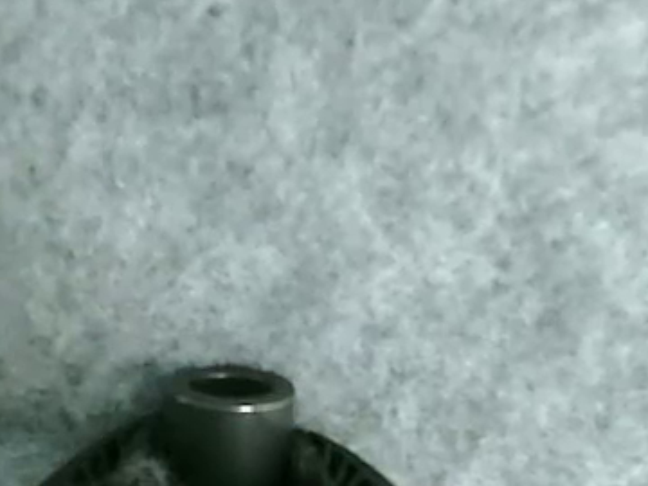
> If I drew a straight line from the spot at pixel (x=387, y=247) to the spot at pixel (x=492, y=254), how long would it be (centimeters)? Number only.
1.4
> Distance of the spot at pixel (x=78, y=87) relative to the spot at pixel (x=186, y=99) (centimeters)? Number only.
1.5
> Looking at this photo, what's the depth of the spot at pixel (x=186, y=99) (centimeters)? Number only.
10.7
